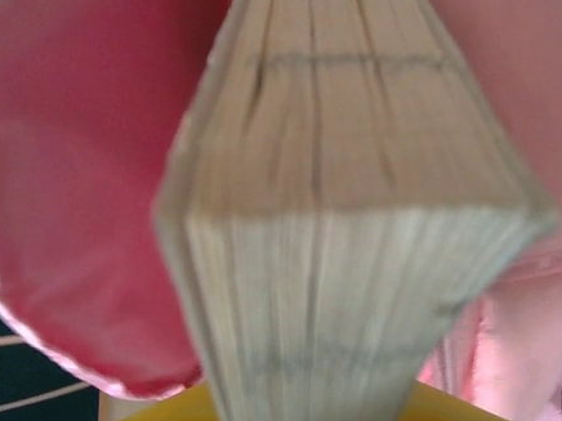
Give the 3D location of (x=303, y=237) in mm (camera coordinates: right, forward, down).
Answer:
(2, 45, 2)

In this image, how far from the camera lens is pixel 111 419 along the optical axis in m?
0.705

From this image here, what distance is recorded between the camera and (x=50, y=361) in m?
0.668

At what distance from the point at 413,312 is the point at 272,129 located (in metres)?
0.022

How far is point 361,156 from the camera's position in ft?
0.156

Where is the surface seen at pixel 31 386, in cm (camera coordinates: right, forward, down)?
(-31.6, 65.5, 22.4)

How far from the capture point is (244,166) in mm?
47

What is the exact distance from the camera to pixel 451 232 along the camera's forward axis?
45 mm

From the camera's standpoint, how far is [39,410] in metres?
0.659

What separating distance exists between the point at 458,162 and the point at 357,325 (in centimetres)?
1.8

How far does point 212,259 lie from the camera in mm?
45

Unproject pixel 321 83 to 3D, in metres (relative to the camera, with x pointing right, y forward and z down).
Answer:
(0.004, 0.053, -0.013)

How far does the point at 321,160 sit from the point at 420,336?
0.064 ft

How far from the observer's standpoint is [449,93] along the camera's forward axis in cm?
5.3

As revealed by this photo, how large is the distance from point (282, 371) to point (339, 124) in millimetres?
25

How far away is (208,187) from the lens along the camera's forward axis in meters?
0.046
